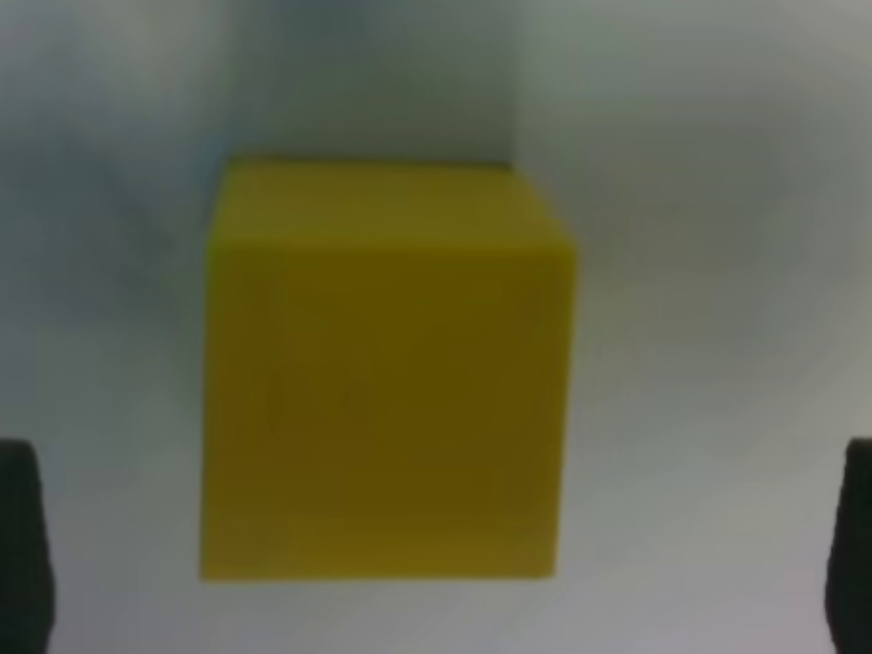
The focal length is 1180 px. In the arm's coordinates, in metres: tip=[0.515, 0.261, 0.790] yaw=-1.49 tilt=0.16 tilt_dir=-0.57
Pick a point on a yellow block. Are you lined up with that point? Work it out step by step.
Yellow block: at (390, 308)
Going straight down, the gripper lands at: (442, 446)
Offset right in the image ≈ -0.006 m
Offset up in the image ≈ 0.017 m
Image right, in the arm's axes = (cos(yaw), sin(yaw)) = (cos(-1.49), sin(-1.49)) = (0.081, -0.997)
Image up, in the arm's axes = (-sin(yaw), cos(yaw)) = (0.997, 0.081)
Move = offset right × image right + offset up × image up = -0.006 × (0.081, -0.997) + 0.017 × (0.997, 0.081) = (0.016, 0.007) m
Goal = tip + move = (0.515, 0.261) + (0.016, 0.007) = (0.531, 0.268) m
Length of the move = √(0.016² + 0.007²) = 0.017 m
Lined up (within 0.02 m)? 0.017 < 0.02, so yes
